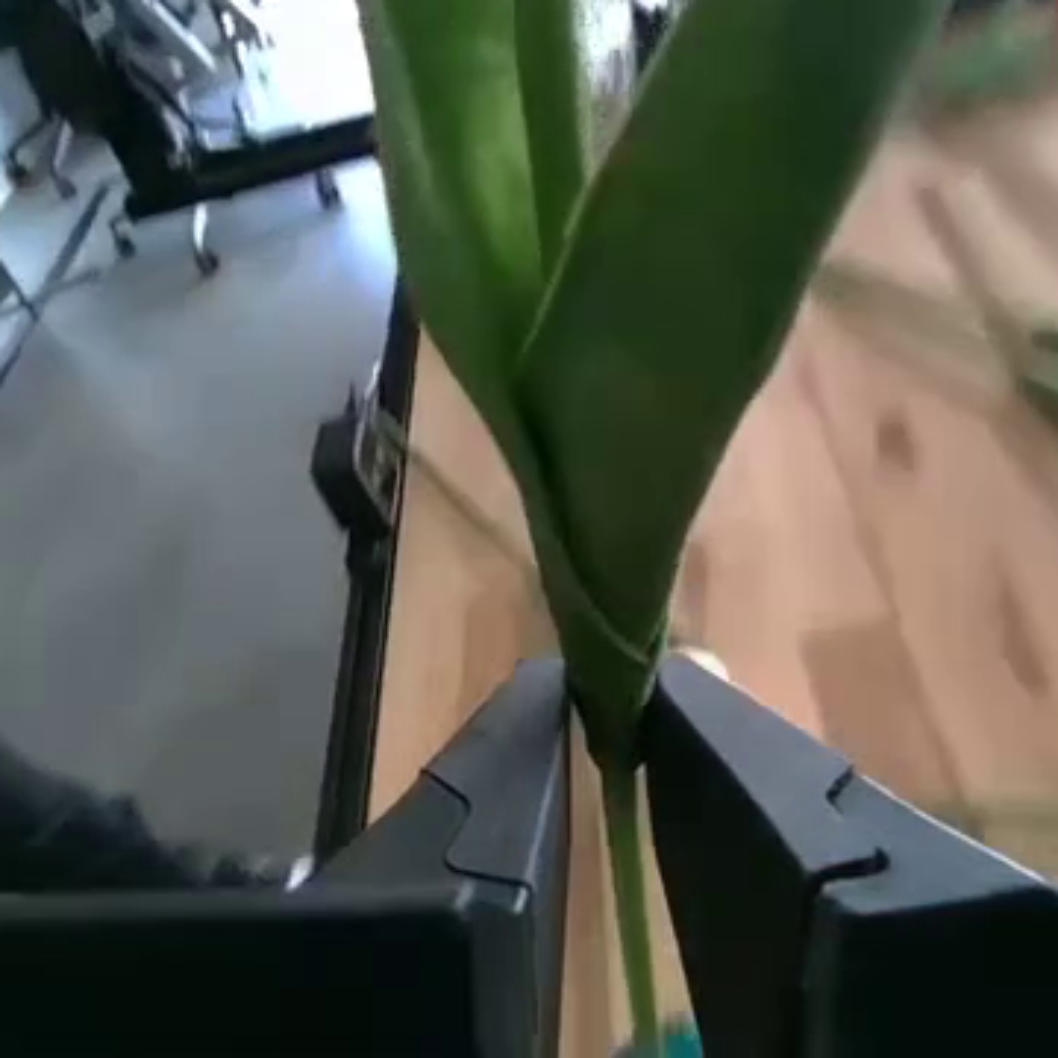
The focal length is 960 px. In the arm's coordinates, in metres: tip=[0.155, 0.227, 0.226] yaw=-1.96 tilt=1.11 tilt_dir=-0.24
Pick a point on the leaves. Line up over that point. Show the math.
Leaves: pixel (662, 327)
Spot straight below the gripper: (625, 691)
Error right in the image ≈ 0.013 m
Error up in the image ≈ 0.004 m
Image right, in the arm's axes = (cos(yaw), sin(yaw)) = (cos(-1.96), sin(-1.96)) = (-0.379, -0.925)
Image up, in the arm's axes = (-sin(yaw), cos(yaw)) = (0.925, -0.379)
Move = error right * image right + error up * image up = 0.013 * (-0.379, -0.925) + 0.004 * (0.925, -0.379) = (-0.001, -0.014) m
Target = tip + move = (0.155, 0.227) + (-0.001, -0.014) = (0.154, 0.213) m
Length of the move = sqrt((-0.001)^2 + (-0.014)^2) = 0.014 m
Lined up before moving (within 0.02 m)? 0.014 < 0.02, so yes
